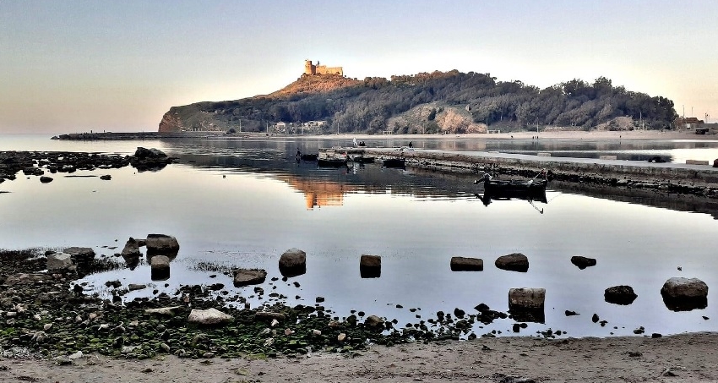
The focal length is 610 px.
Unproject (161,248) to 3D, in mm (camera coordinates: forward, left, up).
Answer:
(19573, 6279, -1802)

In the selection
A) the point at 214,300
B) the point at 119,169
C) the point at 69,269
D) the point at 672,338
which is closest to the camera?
the point at 672,338

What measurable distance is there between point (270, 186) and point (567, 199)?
2206cm

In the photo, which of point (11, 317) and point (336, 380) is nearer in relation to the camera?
point (336, 380)

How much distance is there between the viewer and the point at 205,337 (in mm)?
10456

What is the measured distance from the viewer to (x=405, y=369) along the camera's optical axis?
9196 mm

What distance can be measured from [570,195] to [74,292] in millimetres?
32783

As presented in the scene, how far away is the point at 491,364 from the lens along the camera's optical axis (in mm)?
9445

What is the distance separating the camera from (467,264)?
1732cm

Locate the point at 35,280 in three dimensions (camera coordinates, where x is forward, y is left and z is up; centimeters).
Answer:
(1461, 767, -211)

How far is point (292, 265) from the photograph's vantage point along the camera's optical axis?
55.2ft

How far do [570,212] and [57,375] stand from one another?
2752 centimetres

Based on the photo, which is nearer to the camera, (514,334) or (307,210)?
(514,334)

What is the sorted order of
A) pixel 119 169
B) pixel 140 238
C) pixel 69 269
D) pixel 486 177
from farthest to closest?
pixel 119 169 → pixel 486 177 → pixel 140 238 → pixel 69 269

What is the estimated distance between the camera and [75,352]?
952 cm

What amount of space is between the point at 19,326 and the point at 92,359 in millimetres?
2534

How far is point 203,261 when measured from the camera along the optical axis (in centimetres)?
1848

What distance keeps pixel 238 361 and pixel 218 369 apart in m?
0.45

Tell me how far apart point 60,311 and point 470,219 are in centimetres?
2041

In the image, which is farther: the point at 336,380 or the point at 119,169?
the point at 119,169

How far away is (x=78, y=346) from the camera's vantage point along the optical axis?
386 inches

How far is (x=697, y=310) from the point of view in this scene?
13332mm

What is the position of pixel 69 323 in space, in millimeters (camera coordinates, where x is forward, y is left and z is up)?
(11051, 5198, -2367)
